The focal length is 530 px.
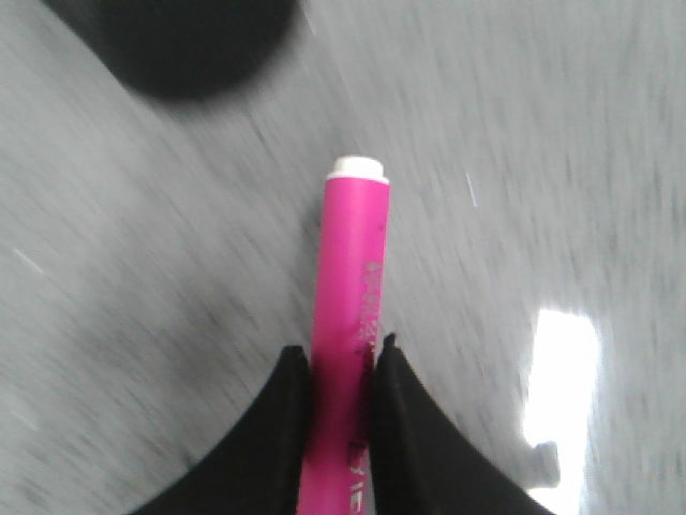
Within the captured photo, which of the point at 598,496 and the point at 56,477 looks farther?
the point at 56,477

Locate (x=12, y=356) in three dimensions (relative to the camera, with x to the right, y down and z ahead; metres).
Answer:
(-0.120, 0.044, 0.193)

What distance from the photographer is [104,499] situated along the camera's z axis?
0.587ft

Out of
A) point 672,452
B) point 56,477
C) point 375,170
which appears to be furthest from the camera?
point 56,477

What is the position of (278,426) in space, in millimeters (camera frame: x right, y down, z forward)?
(-10, 29, 81)

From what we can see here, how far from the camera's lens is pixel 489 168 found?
18.4 centimetres

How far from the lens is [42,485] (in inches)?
7.19

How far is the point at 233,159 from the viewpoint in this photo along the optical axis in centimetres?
19.5

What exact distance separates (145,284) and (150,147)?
5.2 cm

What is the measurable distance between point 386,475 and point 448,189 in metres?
0.114

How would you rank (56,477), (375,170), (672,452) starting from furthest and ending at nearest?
(56,477) > (672,452) > (375,170)

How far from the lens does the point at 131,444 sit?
0.595 feet

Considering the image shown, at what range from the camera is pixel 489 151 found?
0.609ft

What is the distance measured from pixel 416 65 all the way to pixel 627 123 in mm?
75

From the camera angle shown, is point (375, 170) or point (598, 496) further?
point (598, 496)

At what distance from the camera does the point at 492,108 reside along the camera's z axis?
18.8cm

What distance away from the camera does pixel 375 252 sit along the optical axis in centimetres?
11.7

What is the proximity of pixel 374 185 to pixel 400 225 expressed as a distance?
0.226 ft

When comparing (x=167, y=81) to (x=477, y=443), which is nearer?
(x=477, y=443)

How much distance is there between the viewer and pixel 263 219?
0.191 meters

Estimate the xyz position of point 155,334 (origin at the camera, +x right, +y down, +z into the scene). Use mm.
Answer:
(-66, 35, 188)

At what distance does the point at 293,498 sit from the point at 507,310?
0.124 m

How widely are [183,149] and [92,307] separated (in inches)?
2.60
